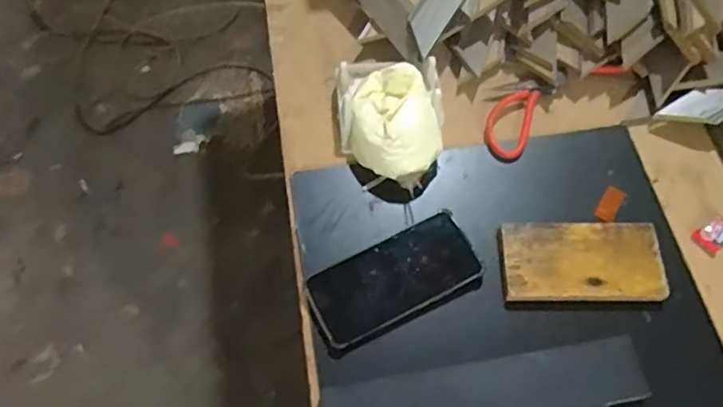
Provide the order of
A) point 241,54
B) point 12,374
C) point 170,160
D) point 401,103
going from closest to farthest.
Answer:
point 401,103
point 12,374
point 170,160
point 241,54

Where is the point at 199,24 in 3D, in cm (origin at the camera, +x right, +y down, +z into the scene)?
(-44.0, -48.8, 157.3)

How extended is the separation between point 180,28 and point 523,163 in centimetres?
120.6

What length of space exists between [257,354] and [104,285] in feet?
1.367

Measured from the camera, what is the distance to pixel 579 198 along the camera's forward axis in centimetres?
60.6

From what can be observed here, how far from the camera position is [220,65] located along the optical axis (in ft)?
5.498

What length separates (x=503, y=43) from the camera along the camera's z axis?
2.196 feet

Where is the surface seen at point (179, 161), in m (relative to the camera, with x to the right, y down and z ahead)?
(-0.474, -0.109, 1.501)

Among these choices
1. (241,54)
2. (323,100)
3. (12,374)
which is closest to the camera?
(323,100)

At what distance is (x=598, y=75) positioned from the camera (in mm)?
653

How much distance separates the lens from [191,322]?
1384mm

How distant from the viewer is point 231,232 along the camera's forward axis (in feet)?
4.701

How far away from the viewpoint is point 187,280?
1.415m

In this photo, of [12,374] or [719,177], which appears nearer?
[719,177]

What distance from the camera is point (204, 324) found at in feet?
4.543

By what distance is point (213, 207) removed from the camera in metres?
1.454

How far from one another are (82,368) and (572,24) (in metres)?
1.252

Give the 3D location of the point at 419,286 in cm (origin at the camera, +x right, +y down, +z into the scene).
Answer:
(5.5, 7.9, 54.9)

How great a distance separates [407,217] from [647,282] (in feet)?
0.773

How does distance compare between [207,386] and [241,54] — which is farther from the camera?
[241,54]

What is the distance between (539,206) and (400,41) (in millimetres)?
241

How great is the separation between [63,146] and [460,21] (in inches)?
47.72

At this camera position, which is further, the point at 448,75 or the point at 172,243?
the point at 172,243
